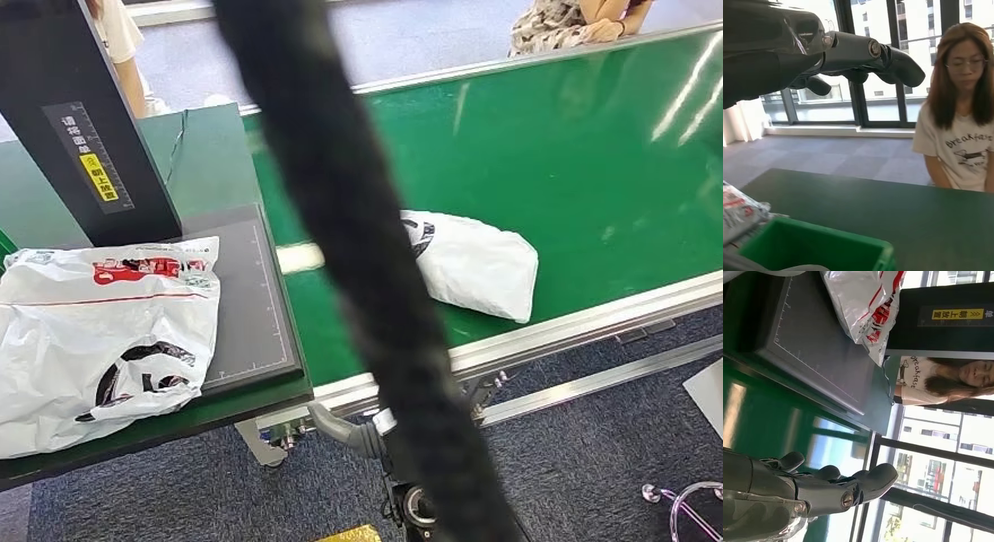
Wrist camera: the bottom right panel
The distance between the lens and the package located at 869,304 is 409 millimeters.
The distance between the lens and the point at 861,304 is 396 millimeters.
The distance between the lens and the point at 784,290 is 280 millimeters.
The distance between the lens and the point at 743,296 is 267 millimeters.
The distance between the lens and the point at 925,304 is 557 millimeters.
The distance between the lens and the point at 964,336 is 513 millimeters.
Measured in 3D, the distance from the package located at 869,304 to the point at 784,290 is 168 millimeters.
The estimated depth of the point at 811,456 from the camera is 580 millimeters.
